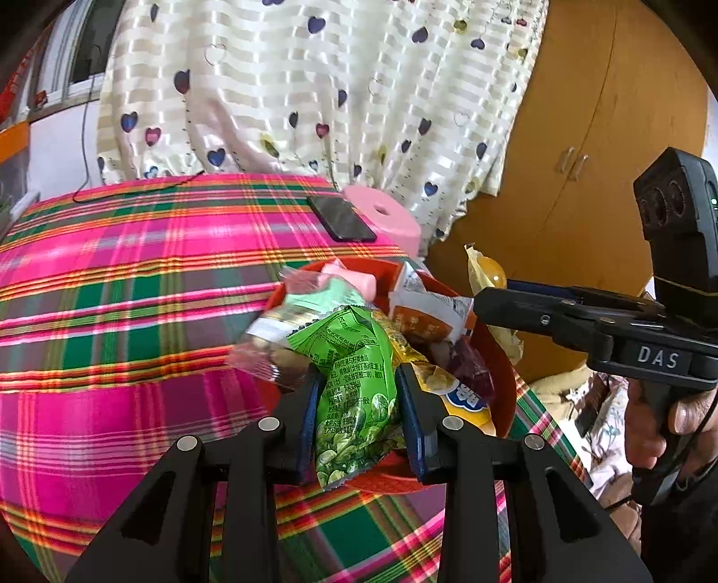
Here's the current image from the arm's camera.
In the real scene, the red bowl at x=507, y=377 and the spot at x=213, y=240 are separated by 37.0cm, point to point.
In camera coordinates, the spot at x=435, y=337 has a depth of 22.6cm.
Comparing the red bowl at x=507, y=377 with the spot at x=559, y=307, the object at greater depth is the red bowl at x=507, y=377.
From the viewpoint of this photo, the spot at x=213, y=240 is 32.0cm away.
Measured point to point, the spot at x=435, y=337 and the spot at x=559, y=307 are 13.3cm apart.
Measured in 3D, the distance from the spot at x=369, y=67 to the spot at x=587, y=345 is 77.2cm.
